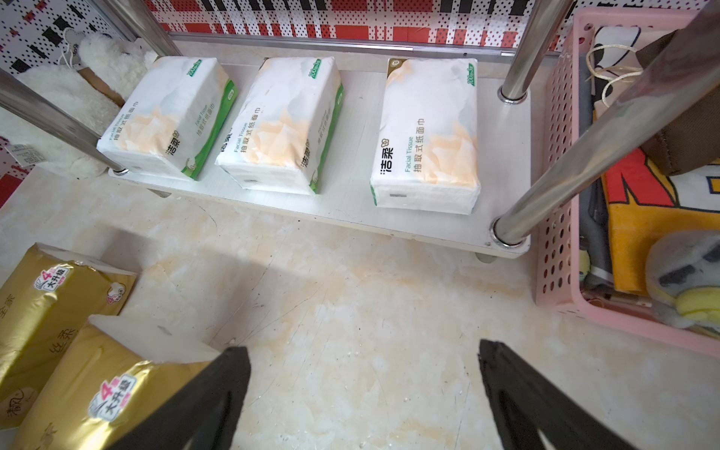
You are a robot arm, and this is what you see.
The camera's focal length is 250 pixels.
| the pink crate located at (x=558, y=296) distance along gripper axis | 110 millimeters |
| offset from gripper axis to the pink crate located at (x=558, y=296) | right: 171 millimeters; down: 66 millimeters |
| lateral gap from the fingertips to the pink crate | right: 171 millimeters |
